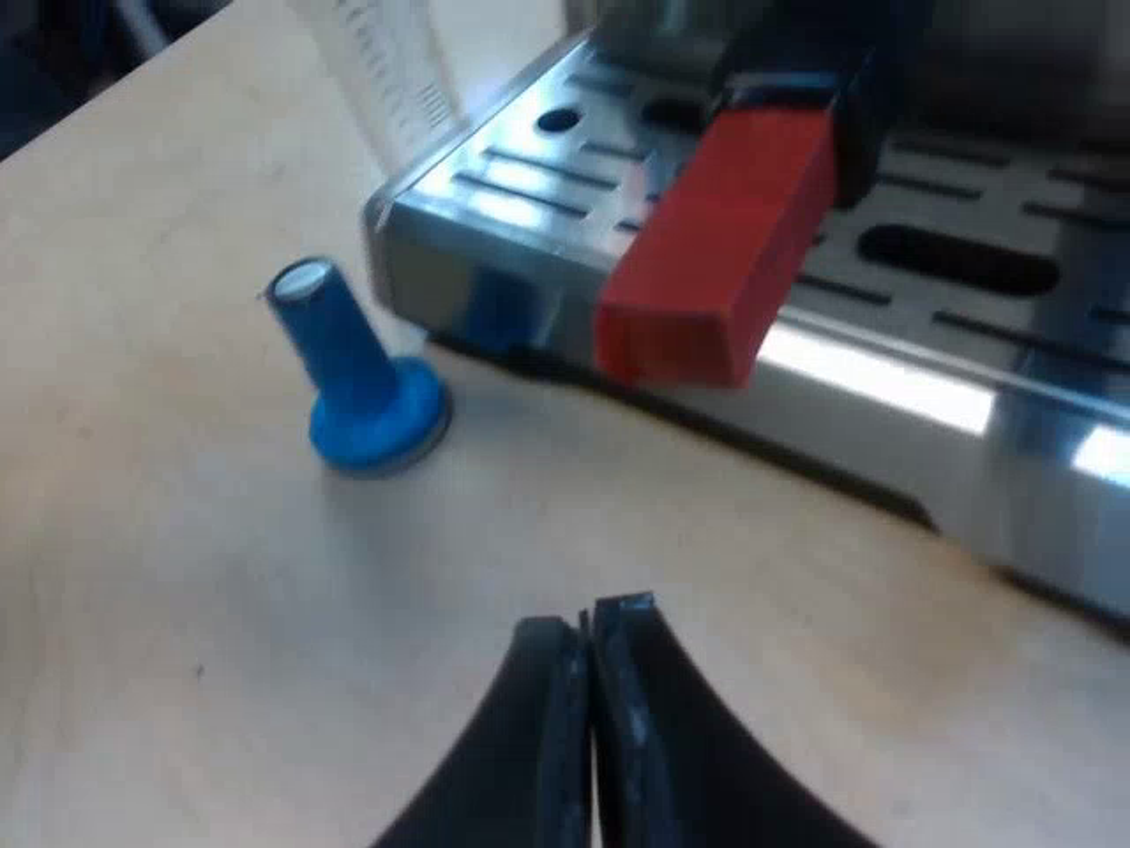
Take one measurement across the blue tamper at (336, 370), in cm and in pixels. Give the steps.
Actual size ≈ 7.4 cm
Opposite edges: (265, 293), (416, 456)
Size in the image = √((416 − 265)² + (456 − 293)²) = 222 px
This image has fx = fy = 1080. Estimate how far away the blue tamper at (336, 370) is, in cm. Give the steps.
Distance = focal length × actual size / size in the image = 1080 × 7.4 / 222 = 36.0 cm
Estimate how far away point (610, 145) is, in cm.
37.6
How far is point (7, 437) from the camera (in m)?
0.46
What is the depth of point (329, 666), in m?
0.33
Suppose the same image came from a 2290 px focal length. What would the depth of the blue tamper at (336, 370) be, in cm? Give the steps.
Distance = focal length × actual size / size in the image = 2290 × 7.4 / 222 = 76.3 cm
